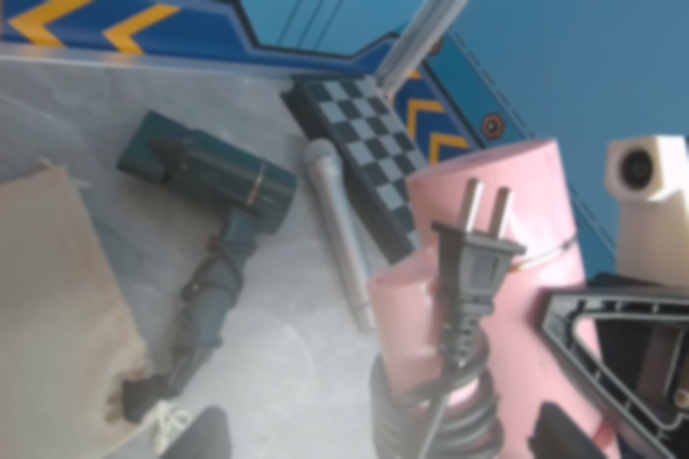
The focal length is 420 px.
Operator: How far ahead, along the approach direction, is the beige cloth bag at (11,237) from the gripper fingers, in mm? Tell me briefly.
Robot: About 204 mm, forward only.
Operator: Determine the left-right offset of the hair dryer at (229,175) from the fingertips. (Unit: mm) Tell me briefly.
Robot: 149 mm to the left, more or less.
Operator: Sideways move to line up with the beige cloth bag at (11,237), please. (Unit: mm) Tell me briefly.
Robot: Looks like 279 mm to the left.
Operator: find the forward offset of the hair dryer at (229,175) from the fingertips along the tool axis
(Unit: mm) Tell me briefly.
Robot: Close to 305 mm.
